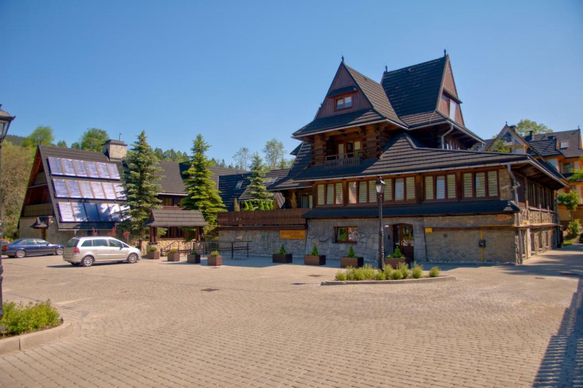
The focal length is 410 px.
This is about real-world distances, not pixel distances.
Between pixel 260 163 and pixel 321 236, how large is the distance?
15.3 meters

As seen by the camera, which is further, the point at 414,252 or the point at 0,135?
the point at 414,252

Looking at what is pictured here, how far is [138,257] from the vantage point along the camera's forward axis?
27688mm

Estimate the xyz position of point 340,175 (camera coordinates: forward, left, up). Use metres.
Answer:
(27.50, -3.28, 1.25)

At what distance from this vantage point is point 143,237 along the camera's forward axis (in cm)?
3934

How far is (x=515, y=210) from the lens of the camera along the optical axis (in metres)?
20.6

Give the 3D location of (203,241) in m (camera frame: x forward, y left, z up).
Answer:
(34.84, 7.41, -3.96)

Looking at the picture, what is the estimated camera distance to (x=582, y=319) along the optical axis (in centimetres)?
945

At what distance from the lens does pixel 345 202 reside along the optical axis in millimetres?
27984

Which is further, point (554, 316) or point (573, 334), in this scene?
point (554, 316)

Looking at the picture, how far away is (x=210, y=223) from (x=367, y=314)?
30.0m

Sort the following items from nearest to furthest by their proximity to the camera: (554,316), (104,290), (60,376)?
(60,376) → (554,316) → (104,290)

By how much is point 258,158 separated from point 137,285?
88.1ft

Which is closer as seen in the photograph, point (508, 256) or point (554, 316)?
point (554, 316)

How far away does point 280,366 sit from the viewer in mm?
6715

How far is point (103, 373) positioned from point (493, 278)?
49.5ft

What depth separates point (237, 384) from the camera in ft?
19.6

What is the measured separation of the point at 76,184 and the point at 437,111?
34.7 m

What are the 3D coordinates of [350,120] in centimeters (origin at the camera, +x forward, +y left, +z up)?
(2827, -405, 502)

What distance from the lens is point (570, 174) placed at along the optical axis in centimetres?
5709

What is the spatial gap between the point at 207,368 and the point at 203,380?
0.51 metres

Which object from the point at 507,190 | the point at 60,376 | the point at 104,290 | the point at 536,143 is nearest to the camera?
the point at 60,376

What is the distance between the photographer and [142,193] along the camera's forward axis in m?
38.7
